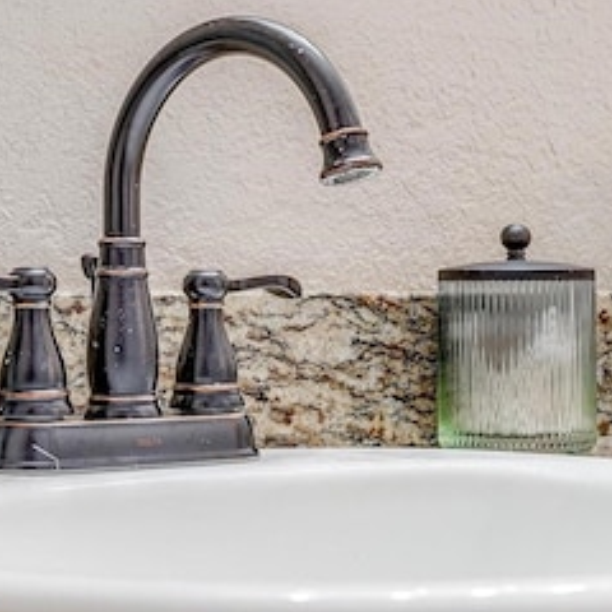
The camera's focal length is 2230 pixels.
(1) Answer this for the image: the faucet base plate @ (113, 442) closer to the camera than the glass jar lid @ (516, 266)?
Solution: Yes.
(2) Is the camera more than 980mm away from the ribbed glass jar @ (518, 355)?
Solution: Yes.
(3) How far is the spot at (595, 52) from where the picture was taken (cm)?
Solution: 151.8cm.
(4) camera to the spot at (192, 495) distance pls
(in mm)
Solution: 1140mm.
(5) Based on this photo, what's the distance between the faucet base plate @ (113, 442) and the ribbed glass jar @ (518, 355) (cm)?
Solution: 30.6cm.
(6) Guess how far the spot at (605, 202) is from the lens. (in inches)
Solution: 59.9in.
